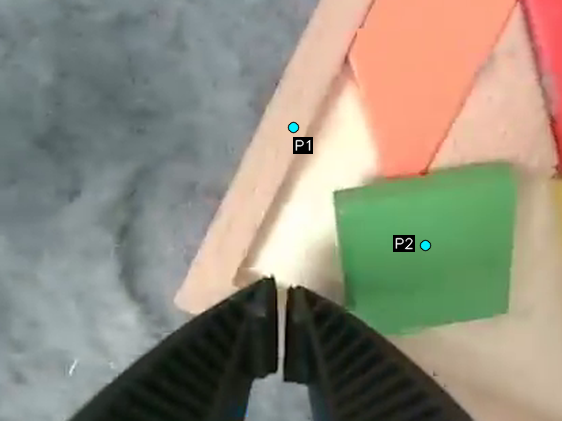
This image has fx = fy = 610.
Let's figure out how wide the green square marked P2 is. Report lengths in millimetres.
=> Looks like 38 millimetres.
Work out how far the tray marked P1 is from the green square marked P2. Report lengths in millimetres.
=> Somewhere around 39 millimetres.
